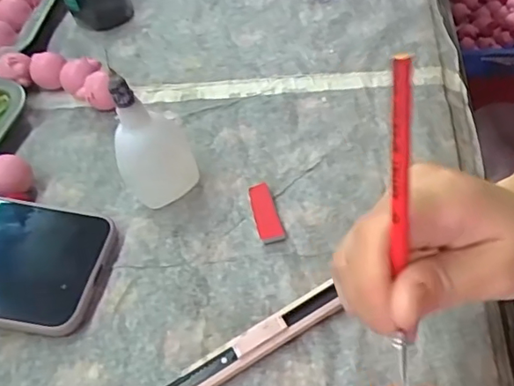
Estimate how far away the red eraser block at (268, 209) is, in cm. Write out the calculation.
Edge pixels: (254, 184), (275, 242)
Real size ≈ 3.8 cm
Size in the image = √((275 - 254)² + (242 - 184)²) = 62 px
Focal length ≈ 540 px
Depth = focal length × real size / size in the image = 540 × 3.8 / 62 = 33.1 cm
